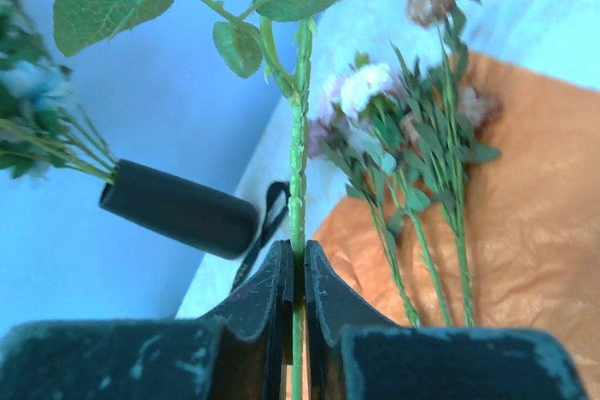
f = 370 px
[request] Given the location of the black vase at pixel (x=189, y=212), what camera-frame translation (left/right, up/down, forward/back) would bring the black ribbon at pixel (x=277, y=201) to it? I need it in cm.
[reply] Left by 12.1 centimeters, down by 1.5 centimeters, back by 3.4 centimeters
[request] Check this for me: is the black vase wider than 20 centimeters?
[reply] No
